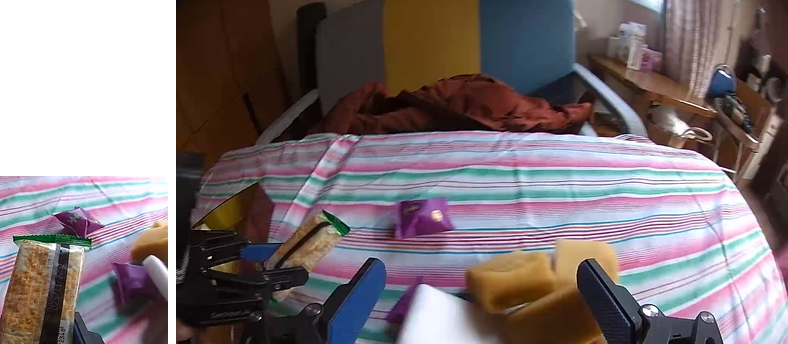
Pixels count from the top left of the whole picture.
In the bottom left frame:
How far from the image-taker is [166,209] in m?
0.441

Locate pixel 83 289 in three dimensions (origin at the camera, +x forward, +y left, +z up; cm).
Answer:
(22.2, 0.0, -3.5)

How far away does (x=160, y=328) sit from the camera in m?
0.229

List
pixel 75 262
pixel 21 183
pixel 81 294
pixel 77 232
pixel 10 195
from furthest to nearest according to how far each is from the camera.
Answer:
1. pixel 21 183
2. pixel 10 195
3. pixel 77 232
4. pixel 81 294
5. pixel 75 262

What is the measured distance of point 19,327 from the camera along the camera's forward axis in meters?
0.097

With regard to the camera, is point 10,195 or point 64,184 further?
point 64,184

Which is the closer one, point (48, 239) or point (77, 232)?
point (48, 239)

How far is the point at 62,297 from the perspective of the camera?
0.368ft

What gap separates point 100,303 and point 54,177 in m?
0.264

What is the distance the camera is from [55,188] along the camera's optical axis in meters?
0.323

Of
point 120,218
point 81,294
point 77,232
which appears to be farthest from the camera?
point 120,218

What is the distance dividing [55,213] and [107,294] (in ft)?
0.479

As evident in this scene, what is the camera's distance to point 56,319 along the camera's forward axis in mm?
103

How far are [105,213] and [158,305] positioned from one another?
17.8 cm

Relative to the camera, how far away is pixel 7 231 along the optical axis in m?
0.230

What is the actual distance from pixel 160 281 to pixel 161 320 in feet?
0.226

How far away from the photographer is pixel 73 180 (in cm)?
36.0

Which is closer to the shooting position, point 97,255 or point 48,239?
point 48,239

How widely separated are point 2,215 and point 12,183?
90 mm

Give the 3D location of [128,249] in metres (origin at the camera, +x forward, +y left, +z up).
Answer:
(0.295, -0.073, 0.016)

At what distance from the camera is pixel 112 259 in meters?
0.269

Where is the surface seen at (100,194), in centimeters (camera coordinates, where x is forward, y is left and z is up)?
(36.1, -4.0, 13.1)

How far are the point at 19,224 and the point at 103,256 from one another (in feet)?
0.418
